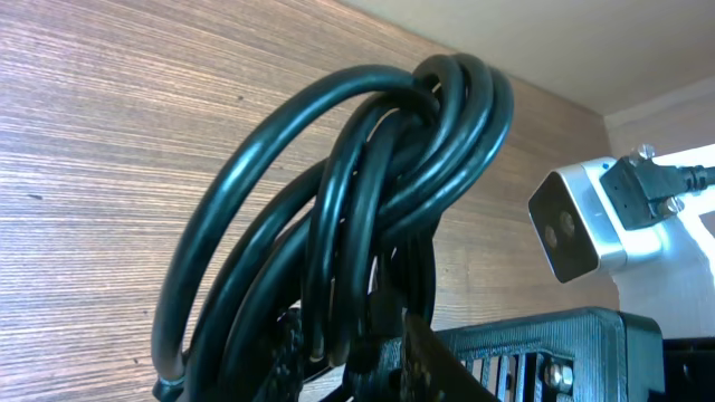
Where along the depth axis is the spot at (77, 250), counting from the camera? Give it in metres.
0.240 m

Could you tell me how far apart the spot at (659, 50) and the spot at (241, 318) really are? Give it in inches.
28.4 in

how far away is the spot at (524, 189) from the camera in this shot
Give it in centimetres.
53.2 cm

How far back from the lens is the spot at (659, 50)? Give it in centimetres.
55.1 cm

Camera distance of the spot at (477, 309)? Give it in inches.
16.6 in

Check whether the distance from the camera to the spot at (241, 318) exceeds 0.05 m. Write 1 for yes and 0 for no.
1

